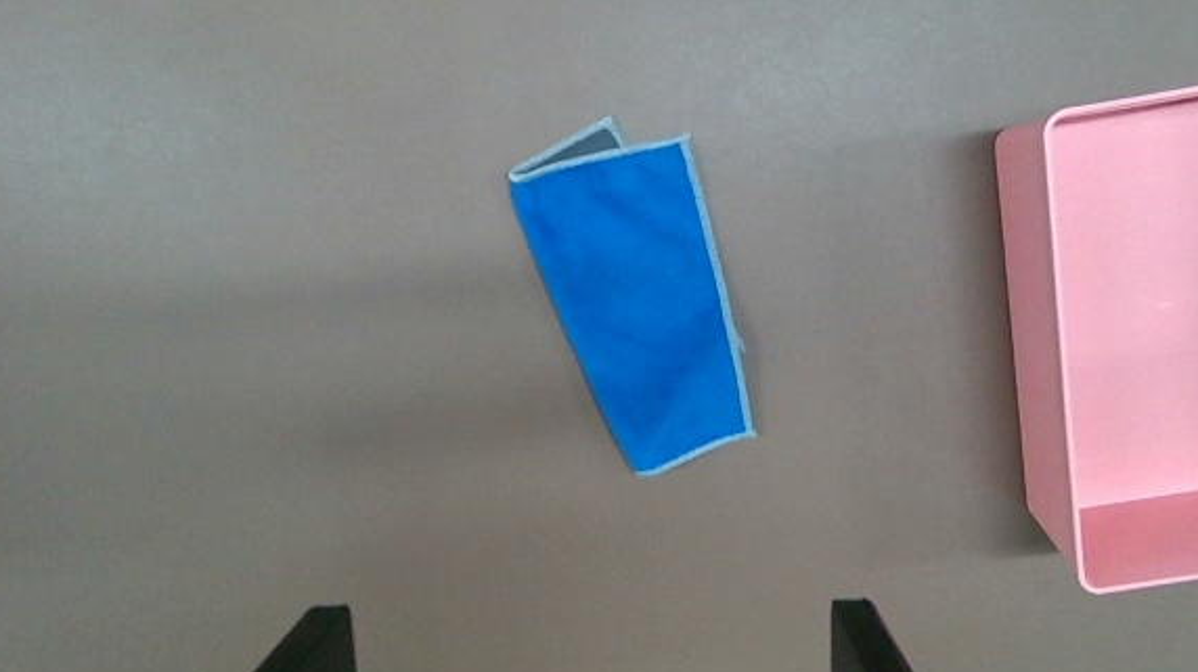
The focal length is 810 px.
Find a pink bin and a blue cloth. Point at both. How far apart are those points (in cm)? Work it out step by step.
Pink bin: pixel (1159, 254), depth ≈ 58.6 cm
Blue cloth: pixel (614, 220), depth ≈ 59.4 cm
Offset in the image plane ≈ 39.8 cm
Depth offset = 59.4 − 58.6 = 0.8 cm
Total distance = √(offset in the image plane² + depth offset²) = √(39.8² + 0.8²) = 39.8 cm
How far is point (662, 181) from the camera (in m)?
0.588
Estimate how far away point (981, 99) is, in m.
0.574
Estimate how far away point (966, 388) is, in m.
0.615
